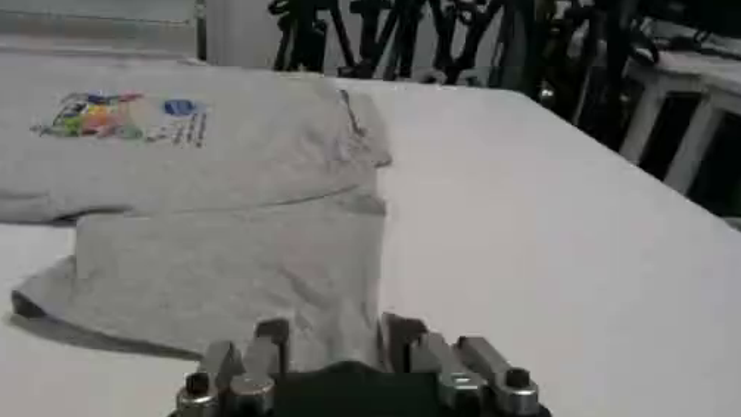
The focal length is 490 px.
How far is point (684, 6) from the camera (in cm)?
136.6
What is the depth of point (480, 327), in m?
0.252
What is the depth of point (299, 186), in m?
0.373
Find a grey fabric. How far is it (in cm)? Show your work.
Pixel: (171, 280)
Edge pixels: (38, 306), (377, 275)
Span in pixels = sqrt((377 - 38)^2 + (306 - 275)^2) = 340 px
Physical span: about 17.2 cm
Distance = focal length * physical span / span in pixels = 490 * 17.2 / 340 = 24.8 cm
